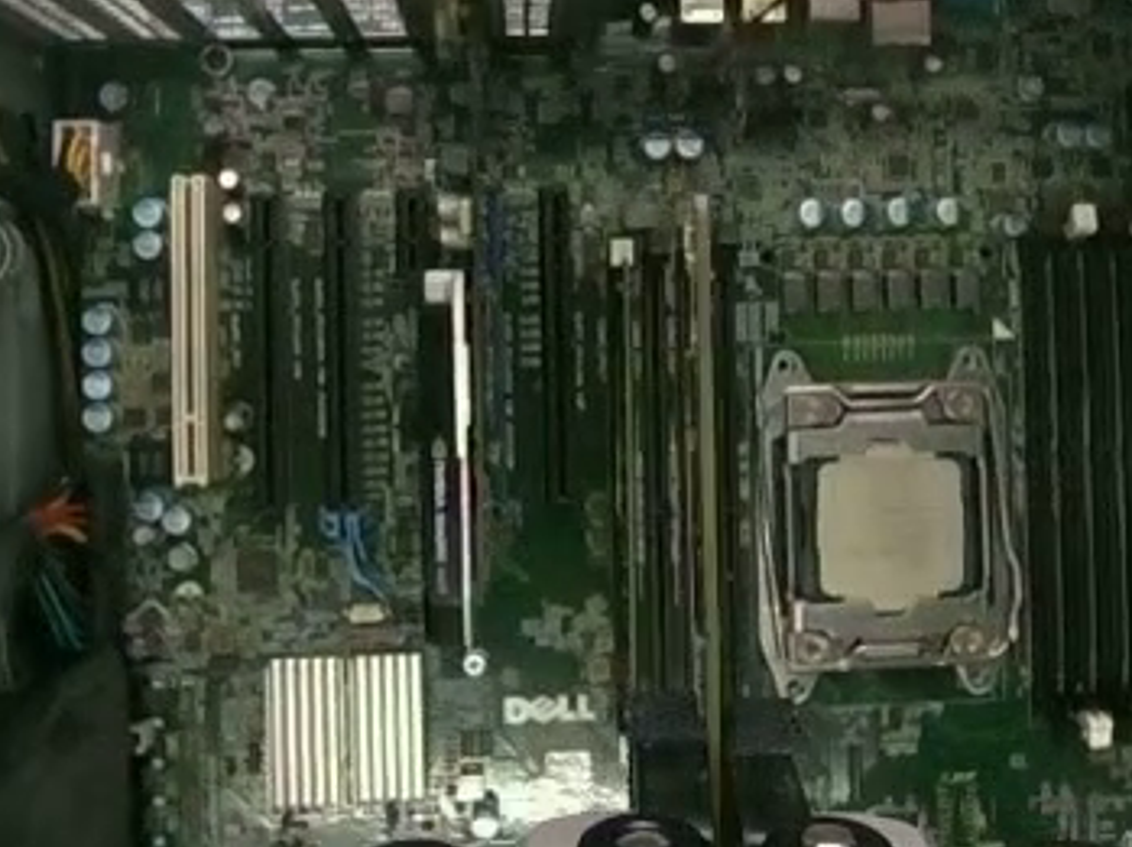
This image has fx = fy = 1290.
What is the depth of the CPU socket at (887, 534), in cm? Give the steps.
Physical size ≈ 8.2 cm
Opposite edges: (883, 384), (892, 667)
Size in pixels = √((892 − 883)² + (667 − 384)²) = 283 px
Depth = focal length × physical size ÷ size in pixels = 1290 × 8.2 ÷ 283 = 37.4 cm
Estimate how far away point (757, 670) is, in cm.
37.4
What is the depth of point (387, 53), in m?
0.375
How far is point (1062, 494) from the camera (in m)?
0.384
